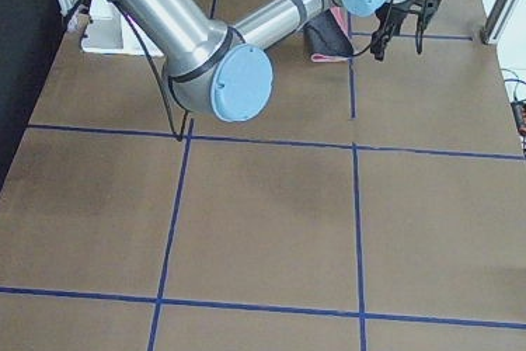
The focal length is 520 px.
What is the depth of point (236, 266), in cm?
106.4
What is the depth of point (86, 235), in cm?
110.7
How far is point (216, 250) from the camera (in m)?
1.086
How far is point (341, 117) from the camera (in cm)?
129.7
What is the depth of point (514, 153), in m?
1.223
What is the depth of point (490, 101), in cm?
132.1
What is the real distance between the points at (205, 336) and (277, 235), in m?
0.254
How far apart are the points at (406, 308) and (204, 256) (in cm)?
41.8
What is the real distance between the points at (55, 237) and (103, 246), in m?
0.105
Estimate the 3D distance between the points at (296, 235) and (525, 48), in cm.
100.4
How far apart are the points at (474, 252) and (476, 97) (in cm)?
44.2
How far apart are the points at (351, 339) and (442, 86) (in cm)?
71.5
